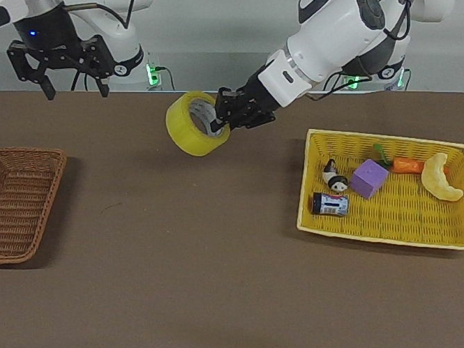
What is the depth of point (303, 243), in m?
0.96
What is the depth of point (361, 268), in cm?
93.3
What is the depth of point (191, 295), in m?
0.89
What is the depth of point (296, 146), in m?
1.13
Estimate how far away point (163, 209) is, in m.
1.01
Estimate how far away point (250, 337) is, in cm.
84.1
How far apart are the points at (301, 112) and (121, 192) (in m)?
0.53
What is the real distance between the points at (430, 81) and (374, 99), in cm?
100.5
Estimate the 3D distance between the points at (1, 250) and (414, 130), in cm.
105.3
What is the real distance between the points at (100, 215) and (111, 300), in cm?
20.9
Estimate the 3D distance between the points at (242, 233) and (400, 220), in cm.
36.9
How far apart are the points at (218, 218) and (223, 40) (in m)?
1.09
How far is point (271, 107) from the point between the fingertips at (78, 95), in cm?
32.2
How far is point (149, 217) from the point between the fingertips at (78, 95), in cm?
37.5
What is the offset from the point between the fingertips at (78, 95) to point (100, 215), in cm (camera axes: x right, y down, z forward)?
-6.2, 23.0, 28.9
